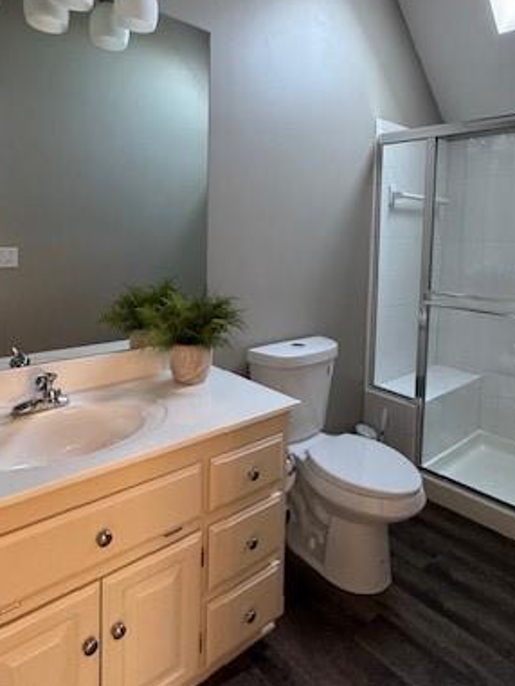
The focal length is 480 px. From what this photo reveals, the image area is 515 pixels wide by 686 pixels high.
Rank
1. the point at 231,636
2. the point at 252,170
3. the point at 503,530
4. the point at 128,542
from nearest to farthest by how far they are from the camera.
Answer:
the point at 128,542, the point at 231,636, the point at 252,170, the point at 503,530

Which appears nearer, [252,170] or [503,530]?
[252,170]

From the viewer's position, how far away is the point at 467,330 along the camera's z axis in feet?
9.13

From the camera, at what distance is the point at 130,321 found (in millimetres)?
1664

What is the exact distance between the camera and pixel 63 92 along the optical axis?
1.43 meters

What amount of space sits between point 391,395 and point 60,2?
2.25 meters

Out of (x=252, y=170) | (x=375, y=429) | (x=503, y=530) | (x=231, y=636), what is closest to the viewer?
(x=231, y=636)

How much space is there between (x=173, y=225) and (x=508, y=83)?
74.5 inches

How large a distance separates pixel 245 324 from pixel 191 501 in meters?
0.85

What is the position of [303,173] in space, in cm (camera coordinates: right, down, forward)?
(21, -78, 210)

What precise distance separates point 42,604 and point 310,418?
1.23m

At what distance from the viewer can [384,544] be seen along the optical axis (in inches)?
75.7

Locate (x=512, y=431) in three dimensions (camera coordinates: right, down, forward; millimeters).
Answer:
(1440, 476, 2722)

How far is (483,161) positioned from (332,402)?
62.5 inches

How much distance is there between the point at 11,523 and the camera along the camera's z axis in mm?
1091

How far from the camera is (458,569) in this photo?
2069mm

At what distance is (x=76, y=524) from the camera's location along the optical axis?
1.17m

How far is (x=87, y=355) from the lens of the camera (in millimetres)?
1628

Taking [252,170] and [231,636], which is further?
[252,170]

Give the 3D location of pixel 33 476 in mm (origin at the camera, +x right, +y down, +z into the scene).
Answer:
(-466, 266, 1125)

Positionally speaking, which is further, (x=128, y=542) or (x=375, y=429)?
(x=375, y=429)

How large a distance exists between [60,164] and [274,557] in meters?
1.39

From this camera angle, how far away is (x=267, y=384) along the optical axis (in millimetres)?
2062
